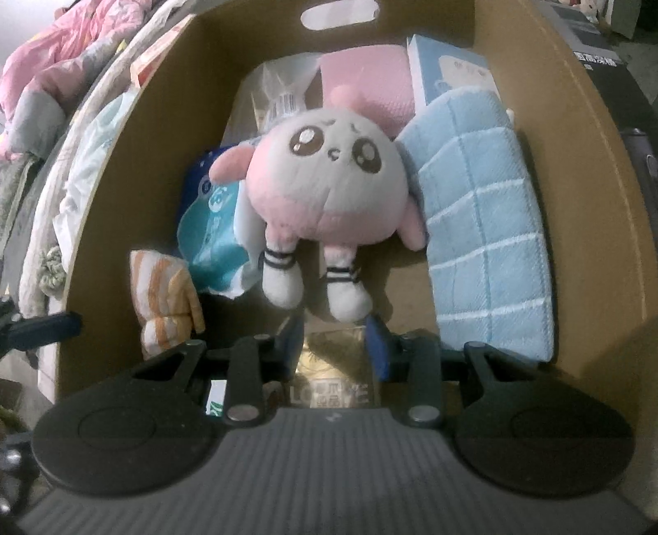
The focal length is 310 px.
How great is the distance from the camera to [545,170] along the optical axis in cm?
13.3

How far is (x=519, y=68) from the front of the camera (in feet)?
0.47

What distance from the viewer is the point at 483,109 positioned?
0.417 feet

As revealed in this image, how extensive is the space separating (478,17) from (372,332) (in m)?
0.28

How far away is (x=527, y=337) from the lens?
0.11 m

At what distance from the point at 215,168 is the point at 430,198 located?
0.421ft

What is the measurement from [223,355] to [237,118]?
23.7cm

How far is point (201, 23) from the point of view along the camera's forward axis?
226 millimetres

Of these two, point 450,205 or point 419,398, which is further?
point 450,205

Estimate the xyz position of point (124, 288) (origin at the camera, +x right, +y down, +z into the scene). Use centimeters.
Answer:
(-14.8, 2.5, 17.8)

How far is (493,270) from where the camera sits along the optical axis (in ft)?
0.41

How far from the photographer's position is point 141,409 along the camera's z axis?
0.05 meters

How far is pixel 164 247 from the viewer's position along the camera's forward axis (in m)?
0.21

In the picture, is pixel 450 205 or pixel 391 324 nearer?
pixel 450 205

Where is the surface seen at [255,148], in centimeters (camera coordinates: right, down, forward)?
(-4.9, -6.4, 17.7)

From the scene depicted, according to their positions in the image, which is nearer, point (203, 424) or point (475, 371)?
point (203, 424)

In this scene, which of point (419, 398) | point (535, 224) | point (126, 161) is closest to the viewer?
point (419, 398)

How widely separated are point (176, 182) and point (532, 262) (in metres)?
0.25

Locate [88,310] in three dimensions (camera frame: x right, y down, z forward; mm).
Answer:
(-159, 38, 148)

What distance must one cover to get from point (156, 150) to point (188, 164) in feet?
0.12

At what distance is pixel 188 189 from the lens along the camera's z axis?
0.23m

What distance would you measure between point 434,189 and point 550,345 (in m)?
0.10

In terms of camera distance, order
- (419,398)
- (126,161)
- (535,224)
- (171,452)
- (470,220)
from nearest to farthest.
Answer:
1. (171,452)
2. (419,398)
3. (535,224)
4. (470,220)
5. (126,161)
